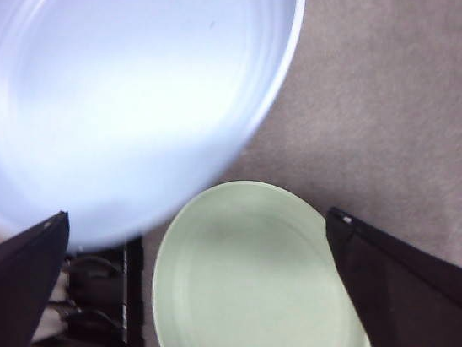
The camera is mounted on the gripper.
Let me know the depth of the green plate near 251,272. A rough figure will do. 0.34 m
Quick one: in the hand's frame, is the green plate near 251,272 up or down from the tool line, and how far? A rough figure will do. 0.15 m down
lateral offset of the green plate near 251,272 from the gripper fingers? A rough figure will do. 0.05 m to the right
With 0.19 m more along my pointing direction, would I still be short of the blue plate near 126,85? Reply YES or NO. NO
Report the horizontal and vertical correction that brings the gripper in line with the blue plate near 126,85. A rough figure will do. 0.04 m to the left, 0.03 m up
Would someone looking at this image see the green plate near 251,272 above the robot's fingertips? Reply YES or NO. NO
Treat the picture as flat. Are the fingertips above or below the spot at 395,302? above
